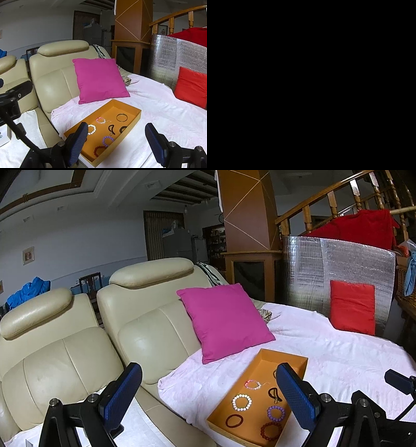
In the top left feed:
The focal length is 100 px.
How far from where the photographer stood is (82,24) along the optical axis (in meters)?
4.249

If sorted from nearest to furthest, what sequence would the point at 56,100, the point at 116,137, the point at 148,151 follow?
the point at 148,151 < the point at 116,137 < the point at 56,100

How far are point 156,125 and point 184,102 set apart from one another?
1.513 ft

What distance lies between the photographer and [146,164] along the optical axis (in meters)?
0.274

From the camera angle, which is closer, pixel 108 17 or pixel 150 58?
pixel 150 58

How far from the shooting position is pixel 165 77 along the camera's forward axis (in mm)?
1105

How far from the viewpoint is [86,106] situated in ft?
2.117

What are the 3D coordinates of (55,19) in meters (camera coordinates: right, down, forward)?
(-2.065, -2.743, 3.304)

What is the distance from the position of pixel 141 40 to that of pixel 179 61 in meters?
0.505

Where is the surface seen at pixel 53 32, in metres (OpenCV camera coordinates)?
(-2.099, -2.194, 3.483)

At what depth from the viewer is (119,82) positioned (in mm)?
793

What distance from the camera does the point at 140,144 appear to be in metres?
0.365

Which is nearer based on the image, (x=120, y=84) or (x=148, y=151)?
(x=148, y=151)

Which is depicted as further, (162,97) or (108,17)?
(108,17)

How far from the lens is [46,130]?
0.470 meters

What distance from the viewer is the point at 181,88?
31.74 inches

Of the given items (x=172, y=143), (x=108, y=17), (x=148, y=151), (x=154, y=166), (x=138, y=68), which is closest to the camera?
(x=172, y=143)

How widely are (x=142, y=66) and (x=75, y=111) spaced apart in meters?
0.934

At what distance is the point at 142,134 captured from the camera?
0.419 metres

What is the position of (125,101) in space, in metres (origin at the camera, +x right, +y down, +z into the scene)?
(0.157, 0.124, 0.709)

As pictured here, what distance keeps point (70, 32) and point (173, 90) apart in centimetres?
449.2

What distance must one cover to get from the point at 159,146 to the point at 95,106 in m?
0.606

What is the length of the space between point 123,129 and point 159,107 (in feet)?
1.158
